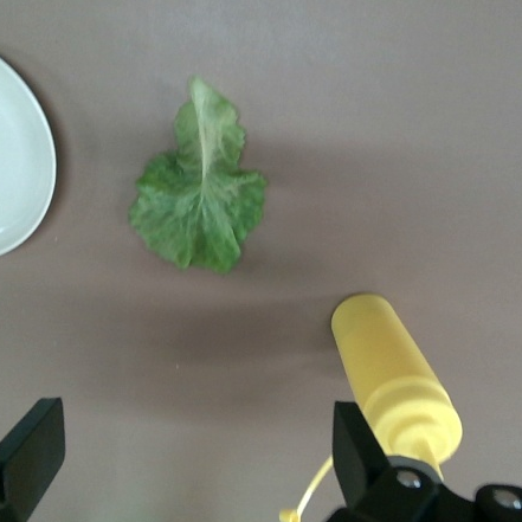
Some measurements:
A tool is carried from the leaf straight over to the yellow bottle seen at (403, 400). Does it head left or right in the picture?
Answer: Right
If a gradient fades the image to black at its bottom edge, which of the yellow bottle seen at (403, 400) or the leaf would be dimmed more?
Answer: The yellow bottle
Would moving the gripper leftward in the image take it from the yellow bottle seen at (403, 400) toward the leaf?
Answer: Yes
